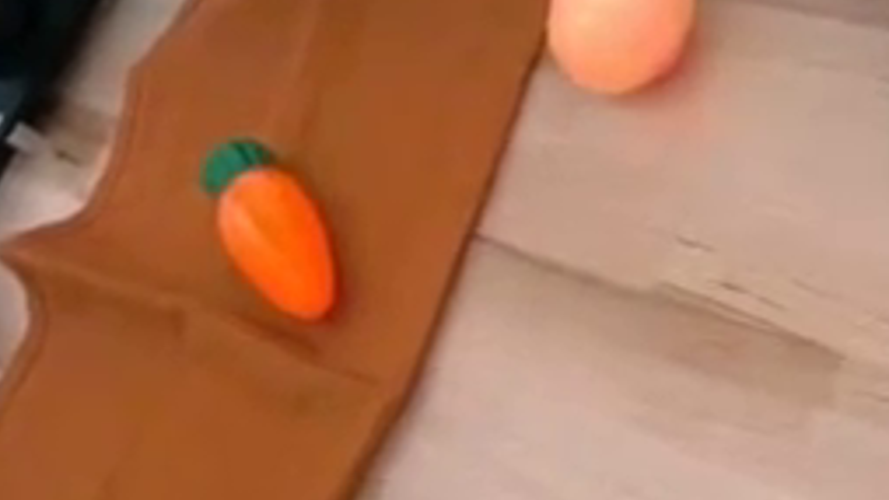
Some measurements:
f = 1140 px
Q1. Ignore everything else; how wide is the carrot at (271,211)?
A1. About 3.8 centimetres.

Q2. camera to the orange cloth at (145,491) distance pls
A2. About 46.9 centimetres.

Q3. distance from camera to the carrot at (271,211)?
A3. About 44.5 centimetres.

